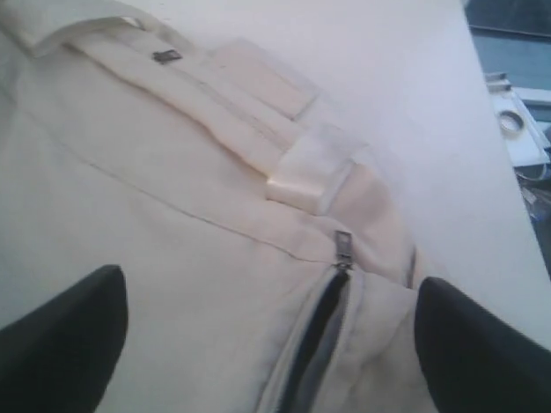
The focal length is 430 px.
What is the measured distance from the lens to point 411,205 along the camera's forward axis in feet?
1.38

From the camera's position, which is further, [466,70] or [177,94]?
[466,70]

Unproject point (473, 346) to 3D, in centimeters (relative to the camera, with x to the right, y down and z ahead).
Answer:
(4.1, 2.9, 9.3)

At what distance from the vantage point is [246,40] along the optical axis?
48.0 centimetres

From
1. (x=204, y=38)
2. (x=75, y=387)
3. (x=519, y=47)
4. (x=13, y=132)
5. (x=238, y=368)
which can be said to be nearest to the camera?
(x=75, y=387)

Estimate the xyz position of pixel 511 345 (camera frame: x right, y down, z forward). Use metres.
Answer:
(0.046, 0.027, 0.086)

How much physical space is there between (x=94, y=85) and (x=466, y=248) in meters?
0.35

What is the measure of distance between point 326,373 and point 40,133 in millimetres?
240

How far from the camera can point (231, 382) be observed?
0.21 metres

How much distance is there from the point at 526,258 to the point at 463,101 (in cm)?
18.6

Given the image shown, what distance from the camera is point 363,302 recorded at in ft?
0.70

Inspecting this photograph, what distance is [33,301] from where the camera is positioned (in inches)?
9.28

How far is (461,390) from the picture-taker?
9.7cm

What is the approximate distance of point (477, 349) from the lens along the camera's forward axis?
91mm

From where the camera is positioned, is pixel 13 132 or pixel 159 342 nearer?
pixel 159 342

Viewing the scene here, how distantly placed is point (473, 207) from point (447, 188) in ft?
0.10

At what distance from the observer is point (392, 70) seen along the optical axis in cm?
49.7

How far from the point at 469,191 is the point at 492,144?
7.1 cm

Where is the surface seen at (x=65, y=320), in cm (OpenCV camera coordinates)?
(-4.1, 2.2, 8.7)

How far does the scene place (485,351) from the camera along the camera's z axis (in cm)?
8.8

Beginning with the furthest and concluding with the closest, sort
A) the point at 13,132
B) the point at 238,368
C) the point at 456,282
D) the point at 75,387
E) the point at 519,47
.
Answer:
the point at 519,47 > the point at 456,282 > the point at 13,132 > the point at 238,368 > the point at 75,387

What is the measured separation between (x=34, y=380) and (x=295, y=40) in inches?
18.93

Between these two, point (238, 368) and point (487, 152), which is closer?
point (238, 368)
